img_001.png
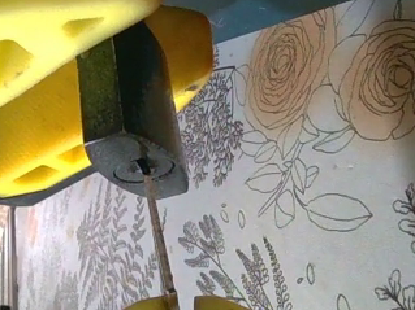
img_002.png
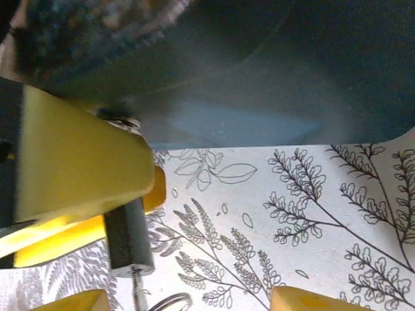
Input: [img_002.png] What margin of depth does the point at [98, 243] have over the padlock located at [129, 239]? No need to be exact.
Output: ~12 cm
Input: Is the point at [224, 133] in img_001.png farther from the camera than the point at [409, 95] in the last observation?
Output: Yep
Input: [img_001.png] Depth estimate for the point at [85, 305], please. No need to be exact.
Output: ~28 cm
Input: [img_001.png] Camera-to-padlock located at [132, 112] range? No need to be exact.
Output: ~8 cm
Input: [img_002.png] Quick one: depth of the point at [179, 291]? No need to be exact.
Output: ~15 cm
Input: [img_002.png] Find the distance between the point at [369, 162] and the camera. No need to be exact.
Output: ~11 cm
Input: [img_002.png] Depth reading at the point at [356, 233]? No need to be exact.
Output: ~10 cm
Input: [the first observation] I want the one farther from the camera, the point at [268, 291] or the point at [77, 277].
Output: The point at [77, 277]
